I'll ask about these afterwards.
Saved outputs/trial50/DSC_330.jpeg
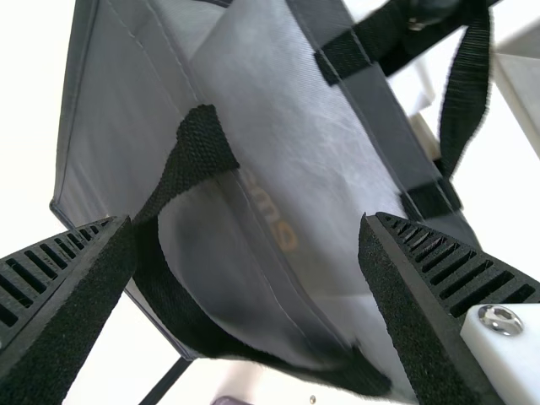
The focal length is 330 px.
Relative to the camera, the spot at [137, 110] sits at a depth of 17.8 cm.
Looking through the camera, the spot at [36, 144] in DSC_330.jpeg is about 44.6 cm away.
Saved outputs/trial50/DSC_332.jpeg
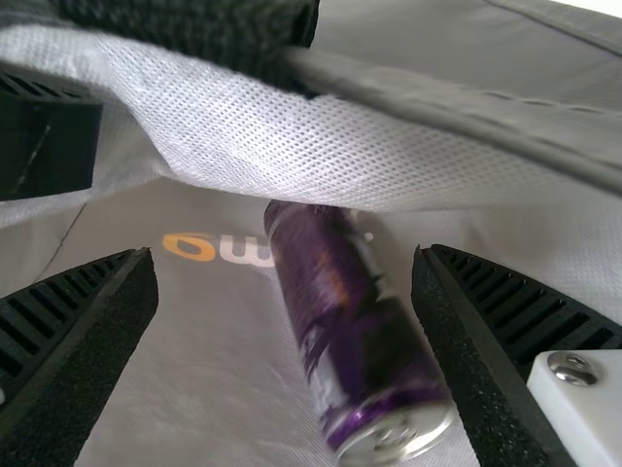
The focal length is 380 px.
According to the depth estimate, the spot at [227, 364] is 19.6 cm from the camera.
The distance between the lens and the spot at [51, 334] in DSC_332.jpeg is 7.7 cm.
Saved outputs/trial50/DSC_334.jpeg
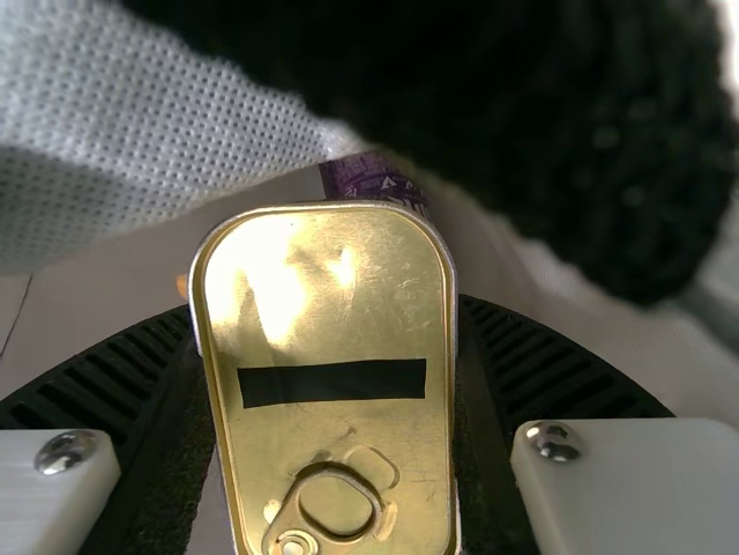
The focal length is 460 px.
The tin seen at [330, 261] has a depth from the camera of 9.2 cm.
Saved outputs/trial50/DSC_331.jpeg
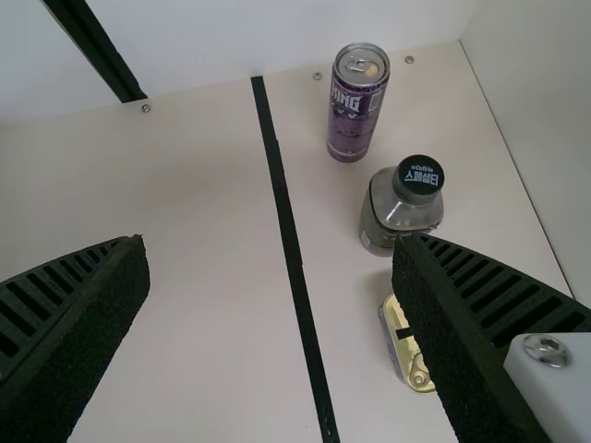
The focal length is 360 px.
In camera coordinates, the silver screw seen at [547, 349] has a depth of 5.8 cm.
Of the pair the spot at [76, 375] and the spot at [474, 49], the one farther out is the spot at [474, 49].
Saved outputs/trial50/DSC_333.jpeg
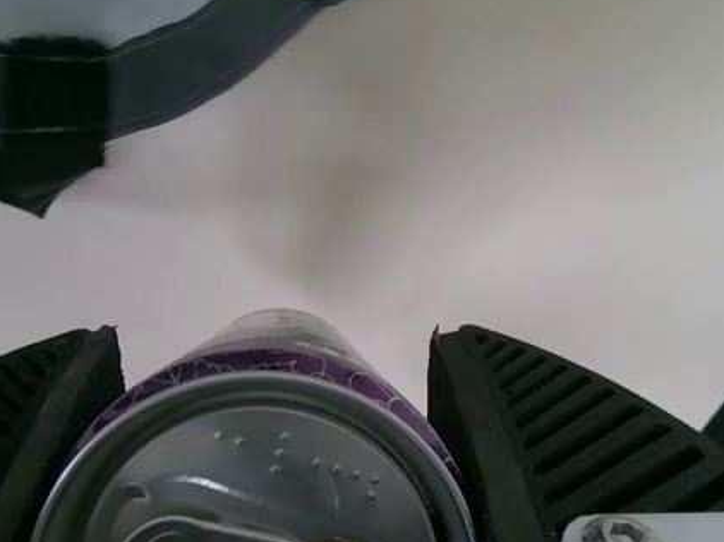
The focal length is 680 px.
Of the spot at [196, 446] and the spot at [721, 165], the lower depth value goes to the spot at [196, 446].
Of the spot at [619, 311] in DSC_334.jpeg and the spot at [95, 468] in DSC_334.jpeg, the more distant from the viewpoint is the spot at [619, 311] in DSC_334.jpeg.
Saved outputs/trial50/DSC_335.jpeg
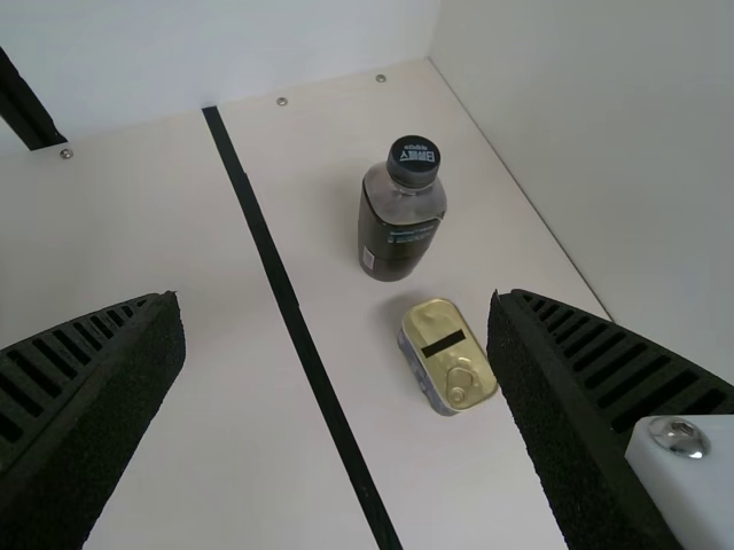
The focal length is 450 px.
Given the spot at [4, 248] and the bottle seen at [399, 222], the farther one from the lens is the spot at [4, 248].
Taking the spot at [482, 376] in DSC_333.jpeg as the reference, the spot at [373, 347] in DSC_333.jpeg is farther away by 20.2 cm.
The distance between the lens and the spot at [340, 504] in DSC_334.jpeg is 10.0 cm.
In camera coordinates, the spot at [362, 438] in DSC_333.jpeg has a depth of 8.3 cm.
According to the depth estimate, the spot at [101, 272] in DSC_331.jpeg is 8.6 cm from the camera.
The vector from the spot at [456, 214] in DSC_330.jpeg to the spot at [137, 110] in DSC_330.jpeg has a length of 21.1 cm.
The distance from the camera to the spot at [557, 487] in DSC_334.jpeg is 5.7 cm.
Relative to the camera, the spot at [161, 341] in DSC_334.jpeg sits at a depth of 9.5 cm.
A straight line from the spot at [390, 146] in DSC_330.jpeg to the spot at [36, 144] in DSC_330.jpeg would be 45.7 cm long.
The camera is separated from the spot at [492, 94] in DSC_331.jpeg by 49.7 cm.
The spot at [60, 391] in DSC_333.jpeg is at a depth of 9.4 cm.
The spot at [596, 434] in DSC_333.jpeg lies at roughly 8.6 cm from the camera.
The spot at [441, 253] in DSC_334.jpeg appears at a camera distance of 9.3 cm.
